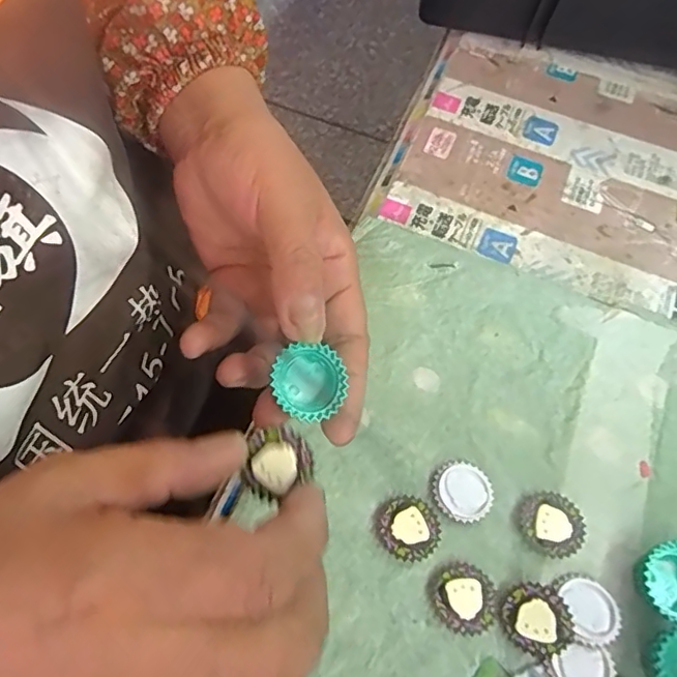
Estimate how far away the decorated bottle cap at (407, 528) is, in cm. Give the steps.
Opposite edges: (406, 495), (406, 561)
Physical span ≈ 3.1 cm
Span in pixels = 561 - 495 = 66 px
Focal length ≈ 580 px
Depth = focal length · physical span / span in pixels = 580 · 3.1 / 66 = 27.2 cm
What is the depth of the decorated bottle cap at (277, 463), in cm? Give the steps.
Opposite edges: (277, 426), (277, 502)
Physical span ≈ 2.8 cm
Span in pixels = 502 - 426 = 76 px
Depth = focal length · physical span / span in pixels = 580 · 2.8 / 76 = 21.4 cm
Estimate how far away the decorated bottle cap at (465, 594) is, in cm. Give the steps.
Opposite edges: (462, 562), (462, 634)
Physical span ≈ 3.2 cm
Span in pixels = 634 - 562 = 72 px
Depth = focal length · physical span / span in pixels = 580 · 3.2 / 72 = 25.8 cm
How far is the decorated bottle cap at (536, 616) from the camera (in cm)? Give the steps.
Opposite edges: (513, 586), (558, 651)
Physical span ≈ 3.5 cm
Span in pixels = √((558 - 513)² + (651 - 586)²) = 79 px
Depth = focal length · physical span / span in pixels = 580 · 3.5 / 79 = 25.7 cm
